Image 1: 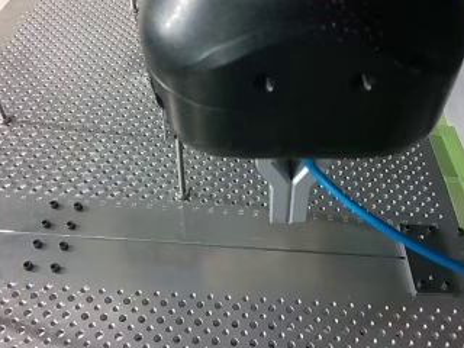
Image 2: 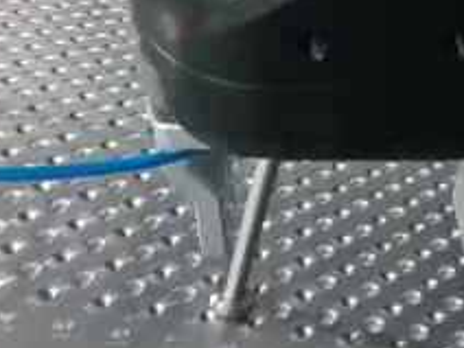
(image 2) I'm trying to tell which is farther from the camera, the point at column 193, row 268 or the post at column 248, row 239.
point at column 193, row 268

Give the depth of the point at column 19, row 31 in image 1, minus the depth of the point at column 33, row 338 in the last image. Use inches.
24.1

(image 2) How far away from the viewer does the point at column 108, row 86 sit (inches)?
15.1

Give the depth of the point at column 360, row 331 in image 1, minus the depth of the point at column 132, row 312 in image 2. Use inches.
8.4

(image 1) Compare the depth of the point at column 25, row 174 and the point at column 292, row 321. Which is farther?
point at column 25, row 174

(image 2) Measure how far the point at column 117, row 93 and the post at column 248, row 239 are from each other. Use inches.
6.5

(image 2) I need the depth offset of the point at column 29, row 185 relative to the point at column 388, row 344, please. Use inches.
1.6

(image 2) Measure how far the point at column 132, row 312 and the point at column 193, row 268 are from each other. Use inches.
1.4

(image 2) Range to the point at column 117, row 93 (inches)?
15.0

